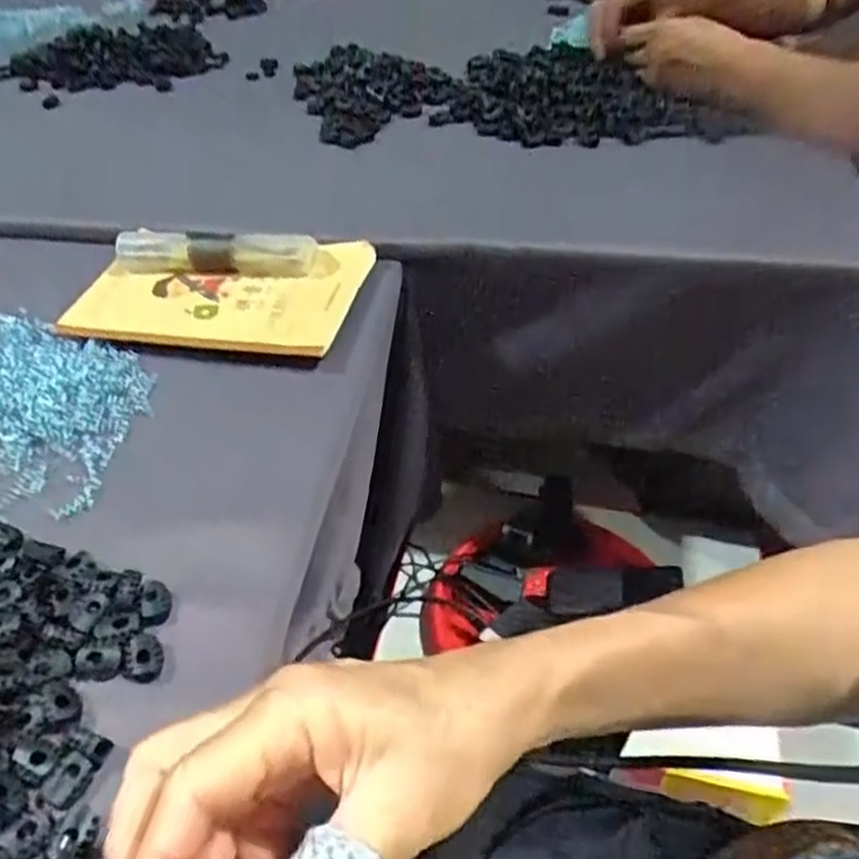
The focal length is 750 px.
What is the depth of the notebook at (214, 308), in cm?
57.2
